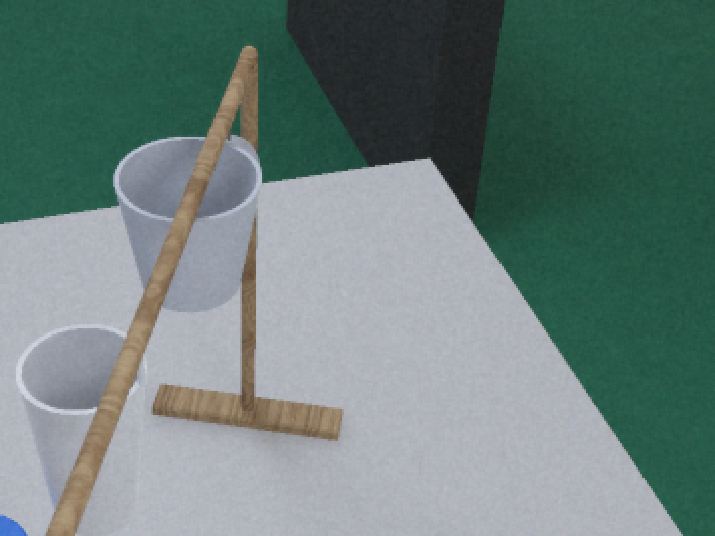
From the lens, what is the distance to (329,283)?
1224 millimetres

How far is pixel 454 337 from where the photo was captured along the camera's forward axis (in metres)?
1.17

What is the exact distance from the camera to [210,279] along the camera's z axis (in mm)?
767

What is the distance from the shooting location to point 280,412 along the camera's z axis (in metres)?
1.07

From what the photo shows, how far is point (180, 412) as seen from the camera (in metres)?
1.07

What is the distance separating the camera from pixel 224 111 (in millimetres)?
788

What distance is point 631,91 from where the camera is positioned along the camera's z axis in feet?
9.06

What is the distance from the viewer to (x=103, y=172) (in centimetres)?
242.1

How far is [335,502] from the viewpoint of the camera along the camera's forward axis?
3.328 feet
